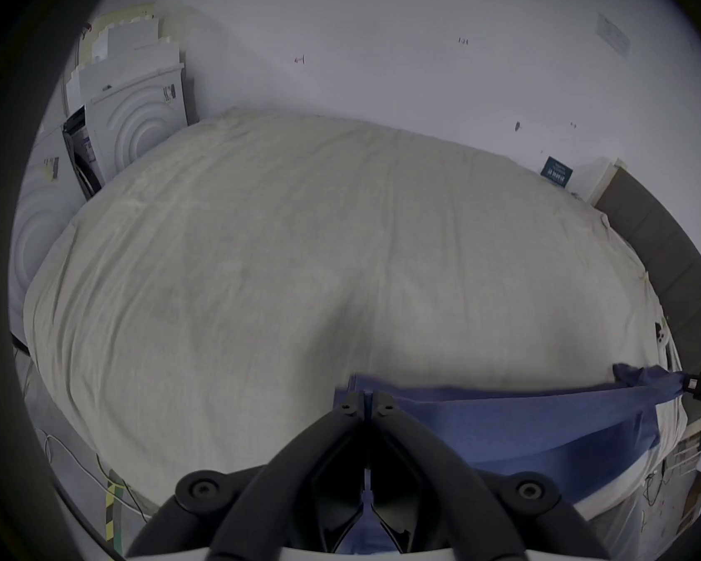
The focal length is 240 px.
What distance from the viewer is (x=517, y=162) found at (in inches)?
32.41

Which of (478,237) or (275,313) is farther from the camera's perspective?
(478,237)

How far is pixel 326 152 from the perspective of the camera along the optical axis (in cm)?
52.7

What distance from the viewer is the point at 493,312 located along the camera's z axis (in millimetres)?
278

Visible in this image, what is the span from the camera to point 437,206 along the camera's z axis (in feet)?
1.364

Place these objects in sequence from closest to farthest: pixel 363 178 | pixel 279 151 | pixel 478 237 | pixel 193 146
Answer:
pixel 478 237, pixel 363 178, pixel 279 151, pixel 193 146

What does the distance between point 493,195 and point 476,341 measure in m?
0.440

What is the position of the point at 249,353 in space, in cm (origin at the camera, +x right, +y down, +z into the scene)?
(-10.3, 7.2, 21.7)

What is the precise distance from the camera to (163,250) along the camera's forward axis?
29.0 centimetres

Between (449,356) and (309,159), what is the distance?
48.7cm

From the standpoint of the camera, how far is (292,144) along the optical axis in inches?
21.78

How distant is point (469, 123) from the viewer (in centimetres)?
77.3

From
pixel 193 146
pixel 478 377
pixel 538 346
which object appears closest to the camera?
pixel 478 377

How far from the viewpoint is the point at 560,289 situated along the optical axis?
324 mm

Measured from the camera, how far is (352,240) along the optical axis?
329 millimetres

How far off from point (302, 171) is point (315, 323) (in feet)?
1.141

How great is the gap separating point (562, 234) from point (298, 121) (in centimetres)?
92.7

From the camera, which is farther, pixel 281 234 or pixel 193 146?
pixel 193 146

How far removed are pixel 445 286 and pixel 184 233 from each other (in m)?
0.400

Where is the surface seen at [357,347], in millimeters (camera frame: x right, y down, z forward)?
(6, 68, 234)

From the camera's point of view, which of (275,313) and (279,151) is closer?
(275,313)

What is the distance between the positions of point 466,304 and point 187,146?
867mm

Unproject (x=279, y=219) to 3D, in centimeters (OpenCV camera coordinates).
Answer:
(-11.0, -9.4, 34.6)
